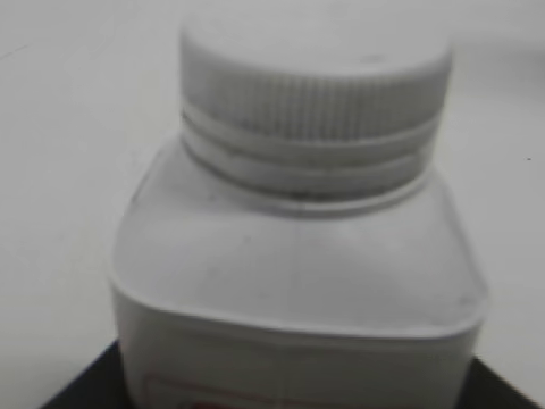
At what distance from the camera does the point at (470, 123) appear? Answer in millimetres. 290
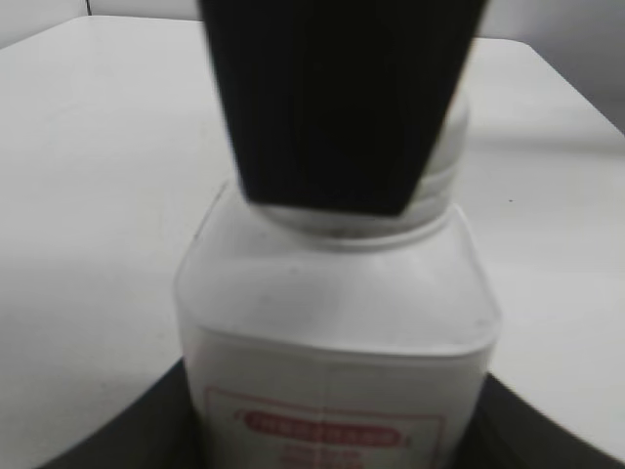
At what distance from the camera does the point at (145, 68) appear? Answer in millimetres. 398
